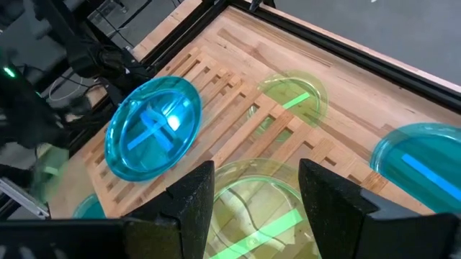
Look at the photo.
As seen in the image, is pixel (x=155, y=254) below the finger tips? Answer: Yes.
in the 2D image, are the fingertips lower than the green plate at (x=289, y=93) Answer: Yes.
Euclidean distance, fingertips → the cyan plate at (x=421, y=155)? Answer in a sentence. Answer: The straight-line distance between the gripper tips and the cyan plate at (x=421, y=155) is 14.1 in.
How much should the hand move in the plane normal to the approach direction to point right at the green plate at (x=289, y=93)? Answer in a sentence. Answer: To center the green plate at (x=289, y=93) on the tool axis, the gripper moves 3.9 in right and 1.7 in down.
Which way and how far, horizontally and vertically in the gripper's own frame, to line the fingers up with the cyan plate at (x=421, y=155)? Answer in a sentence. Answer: To center the cyan plate at (x=421, y=155) on the tool axis, the gripper moves 10.6 in right and 4.0 in down.
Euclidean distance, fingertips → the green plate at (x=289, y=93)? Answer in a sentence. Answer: The straight-line distance between the gripper tips and the green plate at (x=289, y=93) is 15.3 in.
